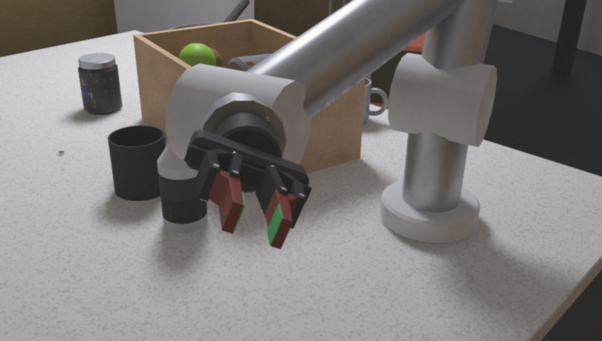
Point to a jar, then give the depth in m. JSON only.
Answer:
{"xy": [99, 84], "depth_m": 1.240}

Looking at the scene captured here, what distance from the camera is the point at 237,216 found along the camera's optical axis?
1.370ft

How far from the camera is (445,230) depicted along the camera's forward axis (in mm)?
853

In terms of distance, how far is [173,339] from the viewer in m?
0.688

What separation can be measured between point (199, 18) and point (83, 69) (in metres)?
1.461

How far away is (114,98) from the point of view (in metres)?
1.270

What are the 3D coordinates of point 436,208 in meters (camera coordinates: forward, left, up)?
(0.870, -0.188, -0.053)

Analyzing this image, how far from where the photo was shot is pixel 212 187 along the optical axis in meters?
0.459

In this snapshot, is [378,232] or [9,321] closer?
[9,321]

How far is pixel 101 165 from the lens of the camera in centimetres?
106.7

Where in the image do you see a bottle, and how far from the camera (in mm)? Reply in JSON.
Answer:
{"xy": [179, 195], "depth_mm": 853}

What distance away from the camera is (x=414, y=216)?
2.833ft

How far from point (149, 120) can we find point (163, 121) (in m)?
0.080

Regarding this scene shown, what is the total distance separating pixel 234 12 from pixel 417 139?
33.87 inches

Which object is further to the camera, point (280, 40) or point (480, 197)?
point (280, 40)

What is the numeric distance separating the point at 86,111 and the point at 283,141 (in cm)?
79.1

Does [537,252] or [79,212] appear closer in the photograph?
[537,252]

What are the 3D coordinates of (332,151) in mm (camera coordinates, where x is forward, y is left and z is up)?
(1065, -54, 32)

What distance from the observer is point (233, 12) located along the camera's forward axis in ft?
5.110

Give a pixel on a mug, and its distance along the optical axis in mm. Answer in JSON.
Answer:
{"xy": [136, 161], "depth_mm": 931}
